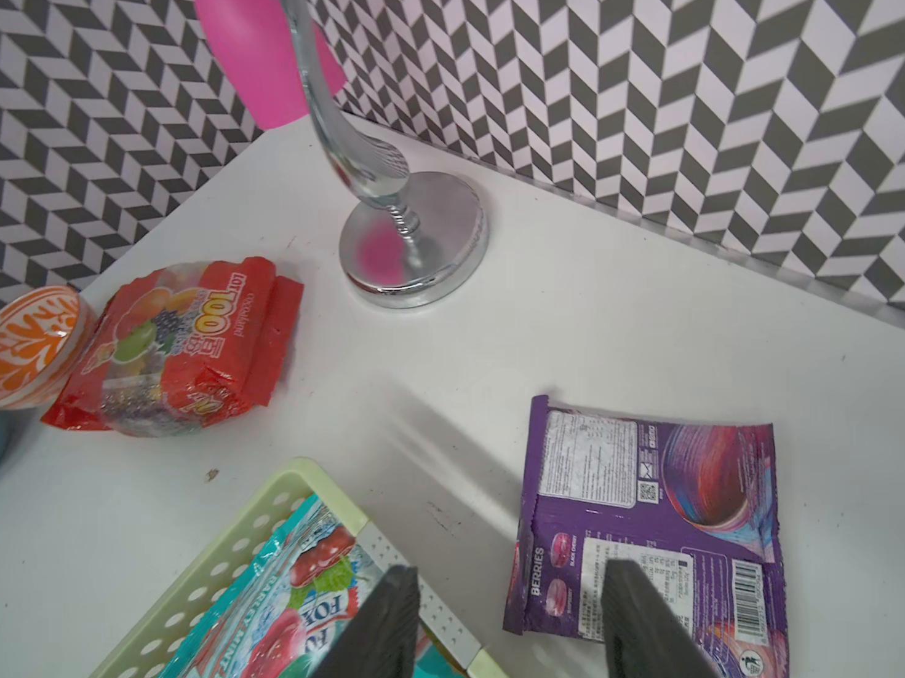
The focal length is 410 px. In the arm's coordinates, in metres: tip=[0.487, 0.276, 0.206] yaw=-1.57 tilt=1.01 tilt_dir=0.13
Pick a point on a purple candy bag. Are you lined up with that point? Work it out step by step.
Purple candy bag: at (659, 495)
Spot straight below the gripper: (542, 594)
Gap right in the picture ≈ 0.079 m
Gap up in the picture ≈ 0.054 m
Picture right, in the arm's axes = (cos(yaw), sin(yaw)) = (cos(-1.57), sin(-1.57)) = (0.001, -1.000)
Picture up, in the arm's axes = (-sin(yaw), cos(yaw)) = (1.000, 0.001)
Move = gap right · picture right + gap up · picture up = 0.079 · (0.001, -1.000) + 0.054 · (1.000, 0.001) = (0.054, -0.079) m
Target = tip + move = (0.487, 0.276) + (0.054, -0.079) = (0.541, 0.197) m
Distance to move = √(0.054² + (-0.079)²) = 0.096 m
Lined up (within 0.02 m)? 0.096 ≥ 0.02, so no
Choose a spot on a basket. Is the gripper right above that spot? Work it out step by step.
Basket: at (146, 649)
Spot straight below the gripper: (542, 594)
Gap right in the picture ≈ -0.225 m
Gap up in the picture ≈ -0.029 m
Picture right, in the arm's axes = (cos(yaw), sin(yaw)) = (cos(-1.57), sin(-1.57)) = (0.001, -1.000)
Picture up, in the arm's axes = (-sin(yaw), cos(yaw)) = (1.000, 0.001)
Move = gap right · picture right + gap up · picture up = -0.225 · (0.001, -1.000) + (-0.029) · (1.000, 0.001) = (-0.029, 0.225) m
Target = tip + move = (0.487, 0.276) + (-0.029, 0.225) = (0.458, 0.501) m
Distance to move = √((-0.029)² + 0.225²) = 0.227 m
Lined up (within 0.02 m)? 0.227 ≥ 0.02, so no
